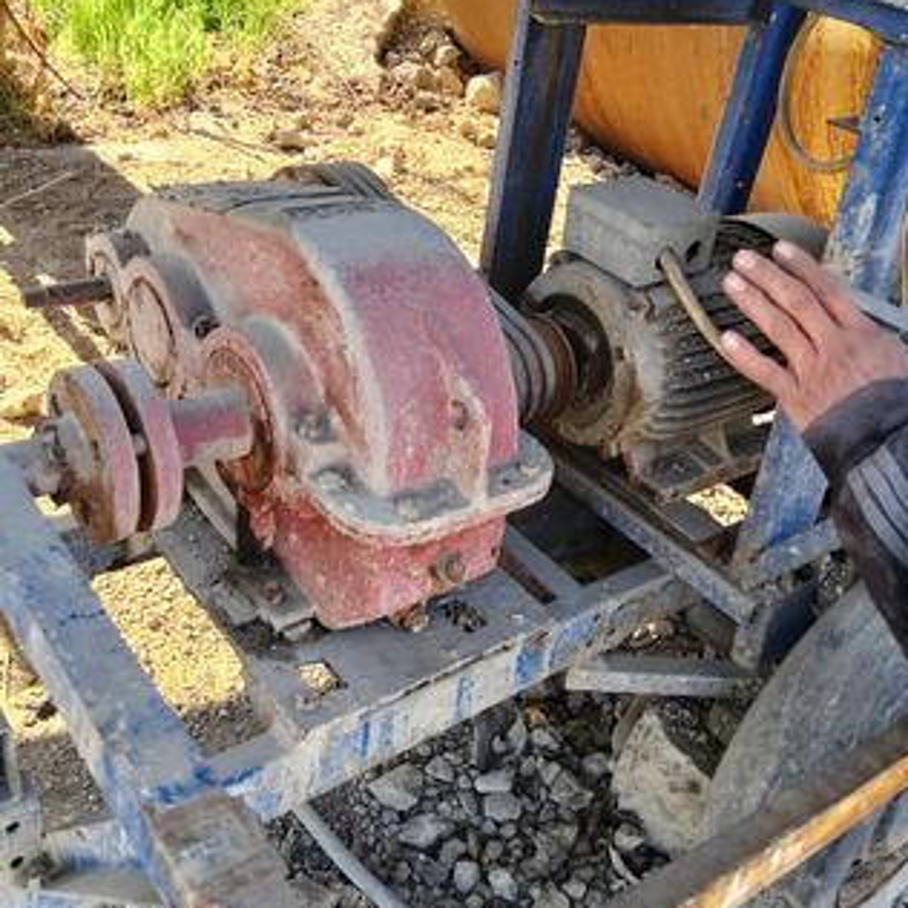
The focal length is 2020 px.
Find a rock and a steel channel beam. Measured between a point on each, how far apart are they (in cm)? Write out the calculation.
Rock: at (662, 783), depth ≈ 240.0 cm
Steel channel beam: at (455, 691), depth ≈ 200.2 cm
Difference across the image ≈ 28.2 cm
Depth difference = 240.0 - 200.2 = 39.8 cm
Straight-line distance = √(difference across the image² + depth difference²) = √(28.2² + 39.8²) = 48.8 cm
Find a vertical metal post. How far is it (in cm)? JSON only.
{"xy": [863, 268], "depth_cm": 205.3}
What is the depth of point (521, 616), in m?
2.068
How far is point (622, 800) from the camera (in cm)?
246.0
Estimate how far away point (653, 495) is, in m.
2.278
